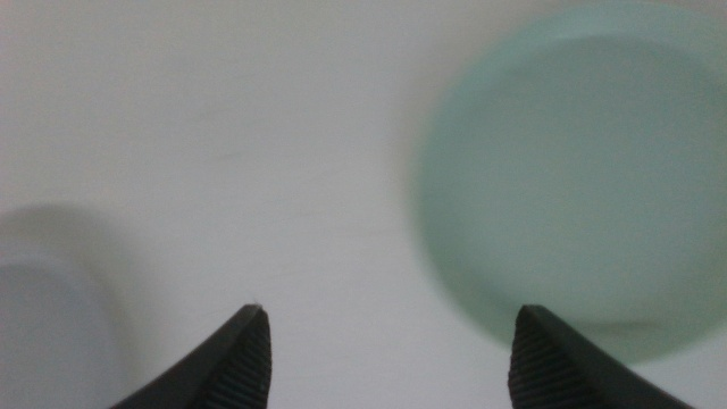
How far must you still advance to be level with the grey bowl at (x=46, y=307)? Measure in centimeters.

About 18.4 cm

The mint bowl at (x=568, y=193) is on the left or the right of the end effector?

Right

How far is the mint bowl at (x=568, y=193) in front of your fingers, counting only the gripper's forward direction? Measure in centimeters.

About 16.4 cm

The grey bowl at (x=46, y=307) sideways from the fingers: how far? Measure in centimeters.

Left: 20.9 cm

